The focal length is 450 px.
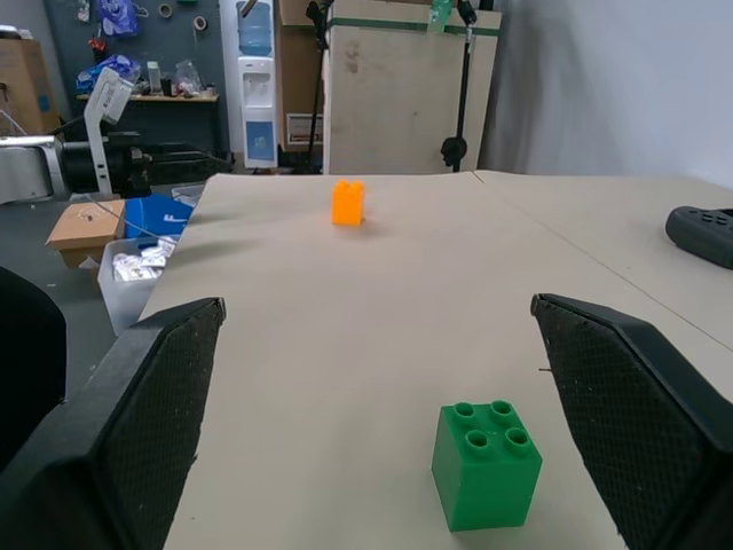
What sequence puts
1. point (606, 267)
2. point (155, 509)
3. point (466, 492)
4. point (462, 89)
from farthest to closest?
point (462, 89) > point (606, 267) > point (466, 492) > point (155, 509)

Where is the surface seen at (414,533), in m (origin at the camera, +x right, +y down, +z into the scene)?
(0.021, 0.103, 0.178)

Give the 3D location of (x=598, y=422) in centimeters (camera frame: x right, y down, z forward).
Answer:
(4.1, 2.6, 7.8)

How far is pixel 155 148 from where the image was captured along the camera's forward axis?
0.44 meters

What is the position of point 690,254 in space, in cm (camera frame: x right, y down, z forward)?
(32.9, -1.9, 44.7)

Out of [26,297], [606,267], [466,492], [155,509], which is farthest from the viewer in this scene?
[26,297]

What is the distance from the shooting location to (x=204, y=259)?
40.0 cm

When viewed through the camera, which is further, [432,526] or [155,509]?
[432,526]

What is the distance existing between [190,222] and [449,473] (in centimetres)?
38.9

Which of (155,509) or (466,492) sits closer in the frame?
(155,509)

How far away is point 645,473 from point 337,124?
1.15 metres

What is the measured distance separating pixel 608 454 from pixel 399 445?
0.15 meters

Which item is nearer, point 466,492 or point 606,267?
point 466,492

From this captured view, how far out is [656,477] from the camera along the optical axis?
0.06 metres

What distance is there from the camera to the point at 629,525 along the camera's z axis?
0.07 meters

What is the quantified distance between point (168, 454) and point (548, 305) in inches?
3.08

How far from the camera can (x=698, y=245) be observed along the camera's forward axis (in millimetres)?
438

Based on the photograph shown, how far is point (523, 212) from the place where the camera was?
0.55 meters

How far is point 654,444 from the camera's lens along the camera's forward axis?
0.06 meters

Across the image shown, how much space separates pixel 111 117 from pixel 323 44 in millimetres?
835

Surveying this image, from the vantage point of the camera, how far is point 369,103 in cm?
112.2

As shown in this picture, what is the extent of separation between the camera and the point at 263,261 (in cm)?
39.9
